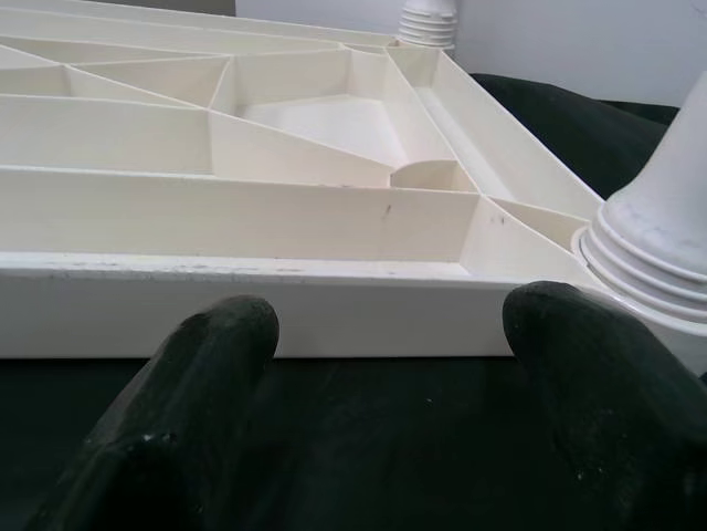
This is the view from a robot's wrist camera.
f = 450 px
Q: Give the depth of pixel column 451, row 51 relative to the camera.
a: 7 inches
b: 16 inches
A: b: 16 inches
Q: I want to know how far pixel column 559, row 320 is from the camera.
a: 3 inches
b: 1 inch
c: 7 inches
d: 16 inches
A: a: 3 inches
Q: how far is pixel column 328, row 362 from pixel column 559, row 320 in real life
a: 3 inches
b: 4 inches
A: a: 3 inches
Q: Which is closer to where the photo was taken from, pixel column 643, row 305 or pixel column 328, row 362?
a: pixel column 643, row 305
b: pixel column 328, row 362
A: a: pixel column 643, row 305
